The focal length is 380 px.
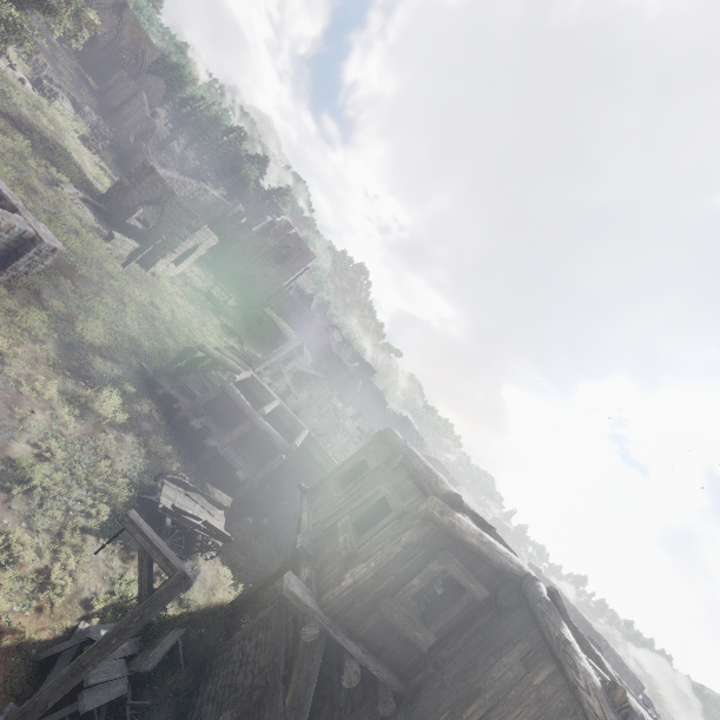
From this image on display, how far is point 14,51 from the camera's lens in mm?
32581

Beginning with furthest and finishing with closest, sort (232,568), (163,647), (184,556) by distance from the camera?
(232,568)
(184,556)
(163,647)

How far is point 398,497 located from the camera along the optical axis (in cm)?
749

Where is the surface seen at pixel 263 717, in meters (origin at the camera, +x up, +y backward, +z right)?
(-7.66, -8.01, -2.08)

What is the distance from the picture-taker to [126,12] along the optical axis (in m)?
49.6

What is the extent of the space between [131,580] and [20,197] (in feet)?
63.3

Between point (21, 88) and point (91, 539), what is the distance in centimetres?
3426

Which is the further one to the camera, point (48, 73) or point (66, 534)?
point (48, 73)

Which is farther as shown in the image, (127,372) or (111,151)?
(111,151)

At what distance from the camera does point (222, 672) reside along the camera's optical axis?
10154mm

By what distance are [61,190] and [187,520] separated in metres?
21.3

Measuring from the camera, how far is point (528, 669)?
5.73 meters

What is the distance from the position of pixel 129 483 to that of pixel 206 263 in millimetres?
38116

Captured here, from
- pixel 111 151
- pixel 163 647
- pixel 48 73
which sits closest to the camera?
pixel 163 647

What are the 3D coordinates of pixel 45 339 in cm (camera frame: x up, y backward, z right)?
(74, -1425, -1182)

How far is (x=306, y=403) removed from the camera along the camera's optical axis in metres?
22.7

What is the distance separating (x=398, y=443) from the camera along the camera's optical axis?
953 centimetres

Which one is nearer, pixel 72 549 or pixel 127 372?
pixel 72 549

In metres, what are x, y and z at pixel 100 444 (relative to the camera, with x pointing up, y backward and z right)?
(-2.95, -13.11, -9.00)

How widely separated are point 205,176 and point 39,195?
36585 millimetres

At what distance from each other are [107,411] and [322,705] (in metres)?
11.9

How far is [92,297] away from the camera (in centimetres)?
1843

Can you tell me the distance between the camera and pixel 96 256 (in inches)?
828
